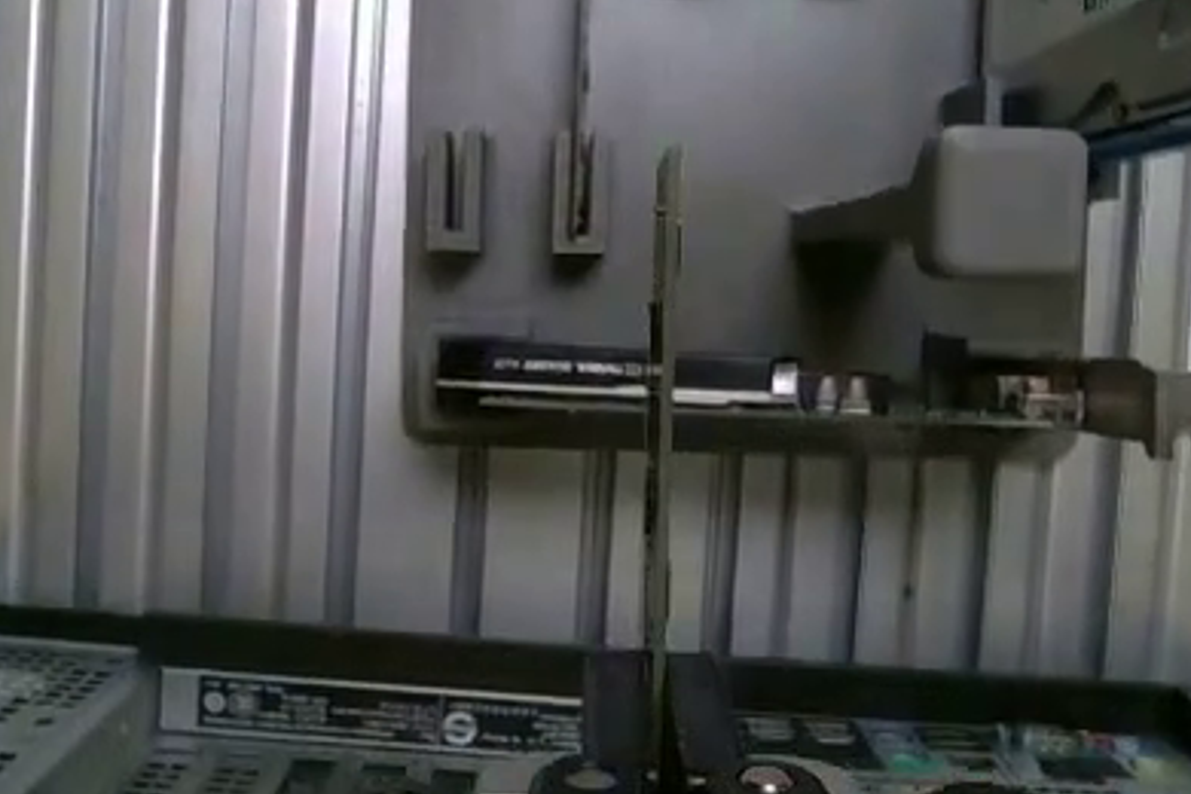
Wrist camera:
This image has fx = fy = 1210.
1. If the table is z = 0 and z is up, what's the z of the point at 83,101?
roughly 0.0 cm
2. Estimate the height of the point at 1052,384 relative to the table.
roughly 8.1 cm
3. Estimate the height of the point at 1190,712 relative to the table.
roughly 2.7 cm
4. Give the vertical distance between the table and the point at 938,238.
roughly 14.4 cm
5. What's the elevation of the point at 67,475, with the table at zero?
roughly 0.0 cm
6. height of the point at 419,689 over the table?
roughly 1.6 cm
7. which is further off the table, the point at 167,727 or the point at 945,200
the point at 945,200
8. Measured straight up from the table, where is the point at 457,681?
roughly 1.6 cm
